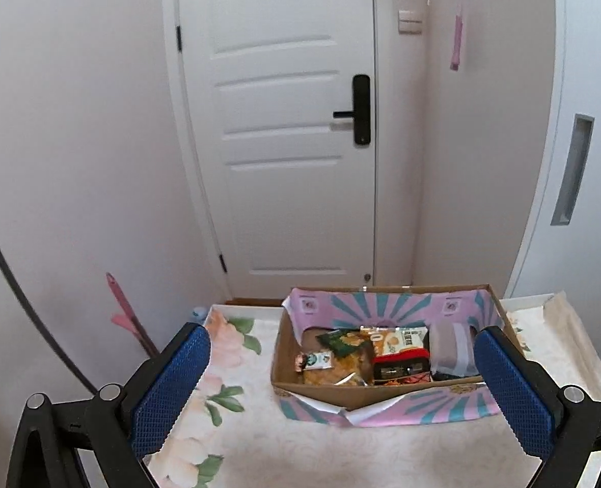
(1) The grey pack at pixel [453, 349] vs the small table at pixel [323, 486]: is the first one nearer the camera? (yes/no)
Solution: No
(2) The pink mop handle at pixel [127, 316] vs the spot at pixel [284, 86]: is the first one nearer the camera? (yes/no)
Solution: Yes
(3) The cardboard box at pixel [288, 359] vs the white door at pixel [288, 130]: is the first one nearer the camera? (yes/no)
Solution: Yes
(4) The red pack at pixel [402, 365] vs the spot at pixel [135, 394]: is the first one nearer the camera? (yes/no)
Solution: No
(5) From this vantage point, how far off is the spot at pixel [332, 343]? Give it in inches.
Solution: ~17.5 inches
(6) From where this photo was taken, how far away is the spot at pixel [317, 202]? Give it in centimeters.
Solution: ~131.8 centimeters
